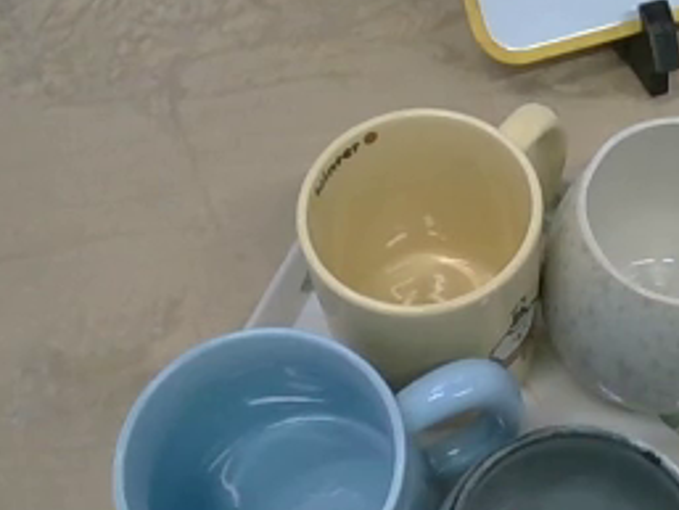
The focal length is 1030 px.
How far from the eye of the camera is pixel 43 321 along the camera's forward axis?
17.89 inches

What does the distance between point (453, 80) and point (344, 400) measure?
0.199 meters

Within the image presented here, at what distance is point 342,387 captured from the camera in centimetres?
34.4

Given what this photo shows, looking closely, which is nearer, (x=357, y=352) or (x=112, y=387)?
(x=357, y=352)

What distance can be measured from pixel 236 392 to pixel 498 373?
3.49 inches

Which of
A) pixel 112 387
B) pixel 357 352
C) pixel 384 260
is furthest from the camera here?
pixel 112 387

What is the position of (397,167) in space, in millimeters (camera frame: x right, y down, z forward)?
(21, -30, 372)

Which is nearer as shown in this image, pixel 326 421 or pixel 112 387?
pixel 326 421

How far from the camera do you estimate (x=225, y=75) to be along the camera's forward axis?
51.2 centimetres

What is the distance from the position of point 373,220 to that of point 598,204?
8.2cm

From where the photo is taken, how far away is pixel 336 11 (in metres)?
0.524

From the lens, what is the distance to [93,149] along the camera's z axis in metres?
0.499

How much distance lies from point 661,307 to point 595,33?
0.592 feet

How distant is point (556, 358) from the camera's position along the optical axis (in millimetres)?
404

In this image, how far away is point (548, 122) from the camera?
1.216 ft

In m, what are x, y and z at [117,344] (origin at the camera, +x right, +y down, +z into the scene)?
(-0.093, 0.039, 0.443)

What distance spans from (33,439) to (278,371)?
0.446 ft

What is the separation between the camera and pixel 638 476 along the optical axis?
0.305 meters

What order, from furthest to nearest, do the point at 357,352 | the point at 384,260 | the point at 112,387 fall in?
1. the point at 112,387
2. the point at 384,260
3. the point at 357,352

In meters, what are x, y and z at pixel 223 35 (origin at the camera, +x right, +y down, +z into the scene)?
(-0.055, -0.105, 0.526)

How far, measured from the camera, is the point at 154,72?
519 millimetres

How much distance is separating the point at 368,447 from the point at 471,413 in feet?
0.200
